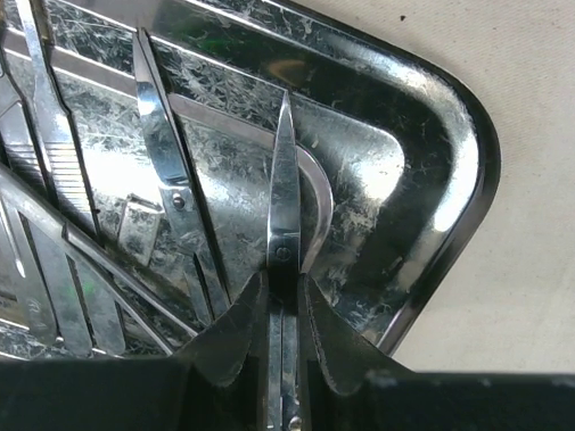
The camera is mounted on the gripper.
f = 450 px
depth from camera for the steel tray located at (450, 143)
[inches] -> It's roughly 4.8 in from the lens.
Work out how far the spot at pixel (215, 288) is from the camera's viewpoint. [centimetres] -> Somewhere near 14.7 cm.
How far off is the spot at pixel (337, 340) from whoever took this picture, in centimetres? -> About 8.7 cm from the camera.
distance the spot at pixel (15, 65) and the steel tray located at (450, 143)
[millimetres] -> Around 119 mm, point to point.
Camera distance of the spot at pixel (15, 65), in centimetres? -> 12.1 cm.
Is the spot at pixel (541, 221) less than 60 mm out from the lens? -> no
